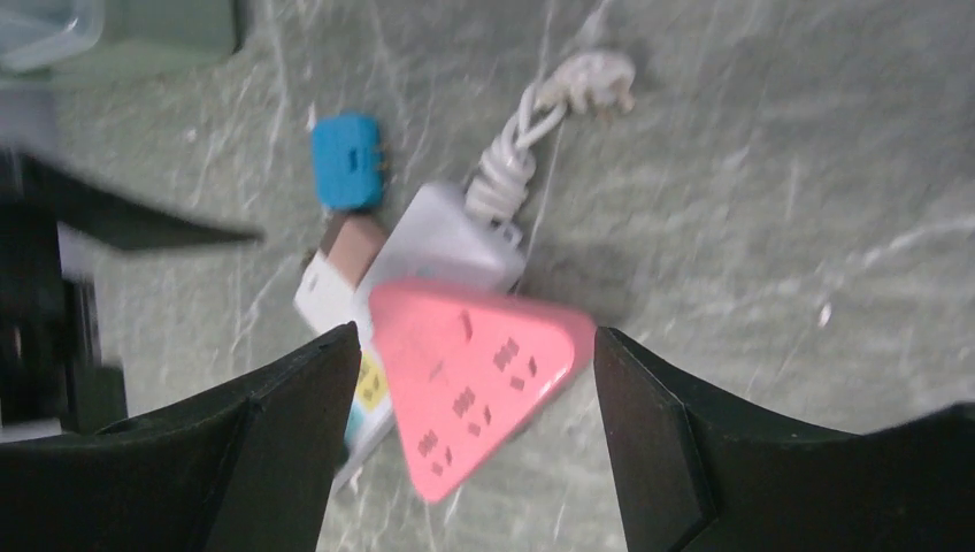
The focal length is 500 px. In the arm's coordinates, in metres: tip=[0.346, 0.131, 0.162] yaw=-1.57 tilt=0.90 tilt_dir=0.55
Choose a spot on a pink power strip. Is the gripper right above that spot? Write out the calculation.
Pink power strip: pixel (482, 351)
Spot straight below the gripper: (637, 275)
Gap right in the picture ~ -0.061 m
Gap up in the picture ~ -0.037 m
Picture right, in the arm's axes = (cos(yaw), sin(yaw)) = (cos(-1.57), sin(-1.57)) = (0.001, -1.000)
Picture up, in the arm's axes = (-sin(yaw), cos(yaw)) = (1.000, 0.001)
Move = gap right * picture right + gap up * picture up = -0.061 * (0.001, -1.000) + (-0.037) * (1.000, 0.001) = (-0.037, 0.061) m
Goal = tip + move = (0.346, 0.131) + (-0.037, 0.061) = (0.309, 0.192) m
Distance to move = sqrt((-0.037)**2 + 0.061**2) = 0.071 m
Lined up (within 0.02 m)? 0.071 >= 0.02, so no
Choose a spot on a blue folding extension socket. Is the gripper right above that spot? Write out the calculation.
Blue folding extension socket: pixel (346, 148)
Spot straight below the gripper: (637, 275)
Gap right in the picture ~ -0.204 m
Gap up in the picture ~ 0.078 m
Picture right, in the arm's axes = (cos(yaw), sin(yaw)) = (cos(-1.57), sin(-1.57)) = (0.001, -1.000)
Picture up, in the arm's axes = (-sin(yaw), cos(yaw)) = (1.000, 0.001)
Move = gap right * picture right + gap up * picture up = -0.204 * (0.001, -1.000) + 0.078 * (1.000, 0.001) = (0.078, 0.204) m
Goal = tip + move = (0.346, 0.131) + (0.078, 0.204) = (0.424, 0.335) m
Distance to move = sqrt(0.078**2 + 0.204**2) = 0.218 m
Lined up (within 0.02 m)? 0.218 >= 0.02, so no
